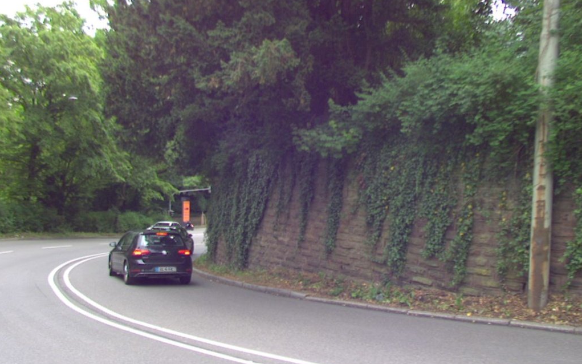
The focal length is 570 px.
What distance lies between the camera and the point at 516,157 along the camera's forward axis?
968 centimetres

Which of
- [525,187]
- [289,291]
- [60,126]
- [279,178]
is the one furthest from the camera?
[60,126]

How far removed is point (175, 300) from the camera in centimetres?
1184

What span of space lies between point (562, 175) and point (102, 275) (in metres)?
13.3

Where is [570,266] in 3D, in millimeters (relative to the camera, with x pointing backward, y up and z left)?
(-9092, -1311, -4422)

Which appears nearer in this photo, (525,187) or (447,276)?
(525,187)

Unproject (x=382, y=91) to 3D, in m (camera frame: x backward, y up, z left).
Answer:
(-12.27, 1.86, -1.94)

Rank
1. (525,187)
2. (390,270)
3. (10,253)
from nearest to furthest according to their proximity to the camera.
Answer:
1. (525,187)
2. (390,270)
3. (10,253)

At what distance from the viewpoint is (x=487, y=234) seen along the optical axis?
10158mm

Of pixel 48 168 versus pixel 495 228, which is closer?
pixel 495 228

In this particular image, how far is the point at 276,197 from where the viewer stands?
1522 cm

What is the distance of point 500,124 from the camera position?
32.1 ft

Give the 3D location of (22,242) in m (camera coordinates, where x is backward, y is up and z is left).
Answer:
(-33.31, -3.50, 16.04)

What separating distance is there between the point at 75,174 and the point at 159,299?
3443 cm

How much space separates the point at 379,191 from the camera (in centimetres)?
1174

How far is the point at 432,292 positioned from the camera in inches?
417

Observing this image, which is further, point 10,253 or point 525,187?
point 10,253

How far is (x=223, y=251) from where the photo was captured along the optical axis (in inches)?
738

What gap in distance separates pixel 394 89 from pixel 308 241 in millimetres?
4332

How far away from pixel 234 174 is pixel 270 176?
3045mm

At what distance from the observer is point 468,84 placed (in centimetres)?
973

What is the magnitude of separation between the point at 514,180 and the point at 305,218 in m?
5.33

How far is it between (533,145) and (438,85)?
187 centimetres
